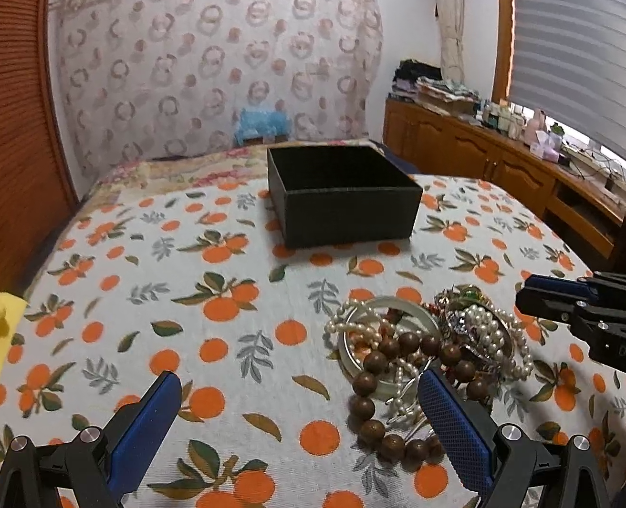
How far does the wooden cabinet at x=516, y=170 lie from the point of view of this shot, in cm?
Roughly 116.0 cm.
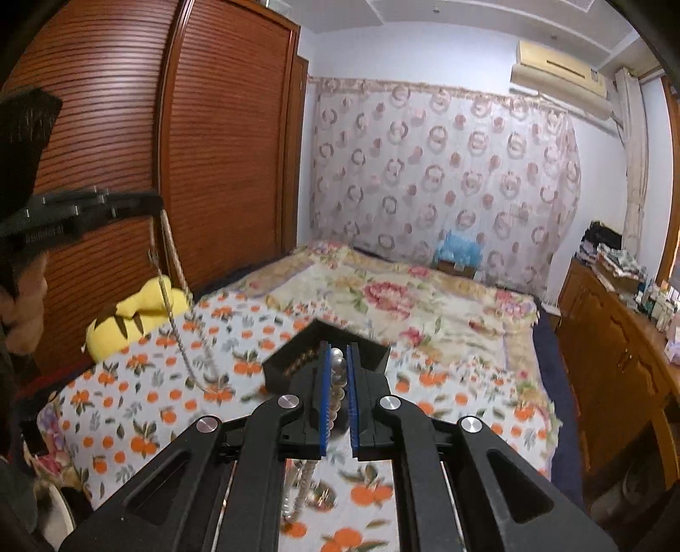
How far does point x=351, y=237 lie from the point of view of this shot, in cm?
Roughly 233.6 cm.
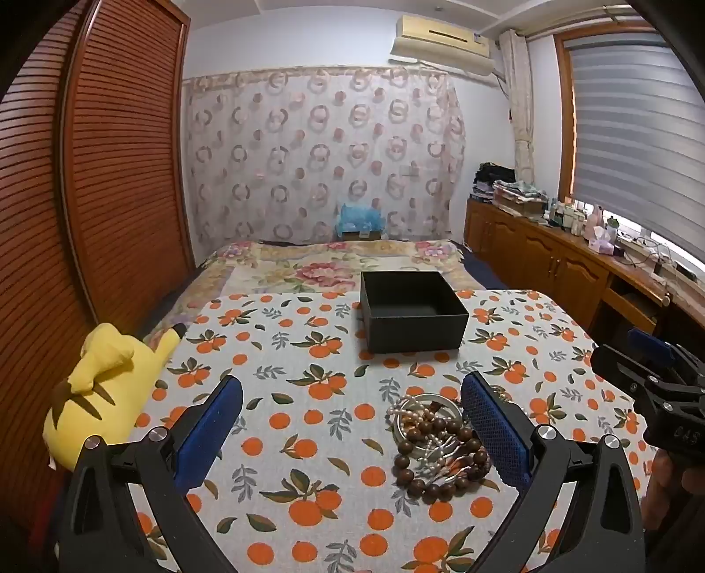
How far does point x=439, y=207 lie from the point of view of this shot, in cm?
Roughly 214.4 cm.
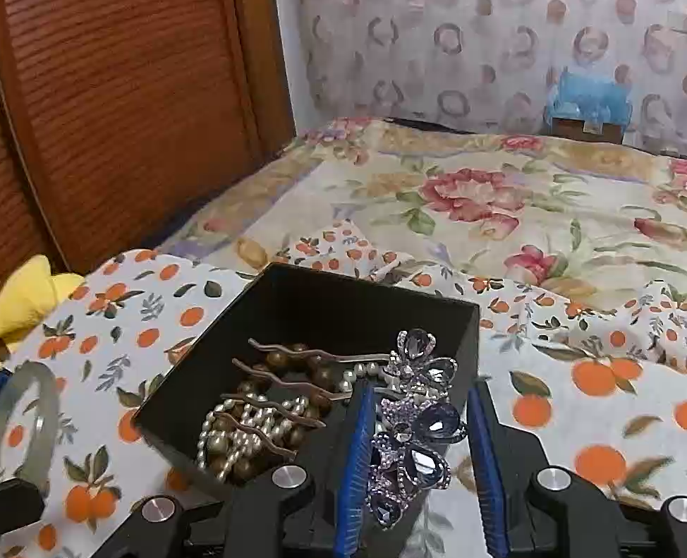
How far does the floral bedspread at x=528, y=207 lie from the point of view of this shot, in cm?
Roughly 90.7 cm.
